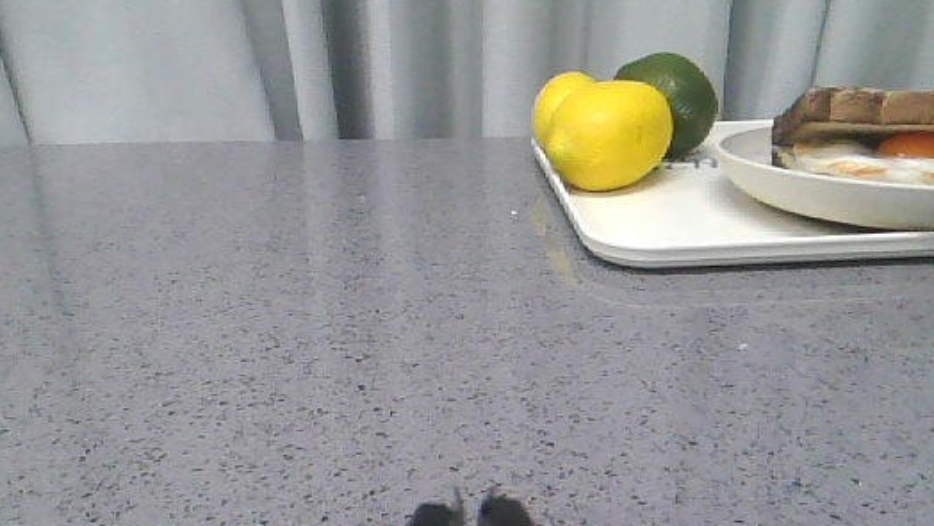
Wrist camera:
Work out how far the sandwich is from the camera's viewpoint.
The range from the camera to the sandwich is 47.1 cm.
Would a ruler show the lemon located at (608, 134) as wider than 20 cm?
Nope
